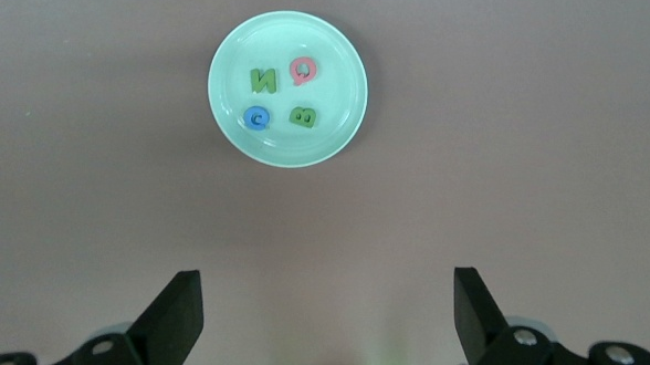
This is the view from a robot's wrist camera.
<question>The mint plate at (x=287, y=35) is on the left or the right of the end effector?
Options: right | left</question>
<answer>left</answer>
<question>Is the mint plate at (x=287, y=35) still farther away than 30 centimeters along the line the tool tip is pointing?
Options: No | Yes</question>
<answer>Yes</answer>
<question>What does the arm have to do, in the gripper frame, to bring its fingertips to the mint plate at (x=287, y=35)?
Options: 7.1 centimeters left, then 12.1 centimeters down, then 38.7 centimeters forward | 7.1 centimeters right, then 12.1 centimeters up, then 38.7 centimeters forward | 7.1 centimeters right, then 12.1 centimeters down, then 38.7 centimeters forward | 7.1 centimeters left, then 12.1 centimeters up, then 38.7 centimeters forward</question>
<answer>7.1 centimeters left, then 12.1 centimeters up, then 38.7 centimeters forward</answer>
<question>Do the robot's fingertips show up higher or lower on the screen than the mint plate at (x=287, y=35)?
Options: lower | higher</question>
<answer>lower</answer>
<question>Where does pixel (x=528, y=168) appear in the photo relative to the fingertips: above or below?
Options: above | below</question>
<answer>above</answer>
